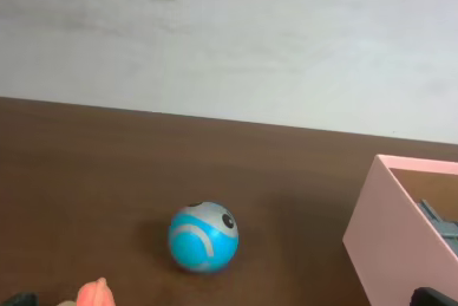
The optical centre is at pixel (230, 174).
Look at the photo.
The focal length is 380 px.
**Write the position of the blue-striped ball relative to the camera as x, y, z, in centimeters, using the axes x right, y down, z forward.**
(-2.1, 4.9, 29.7)

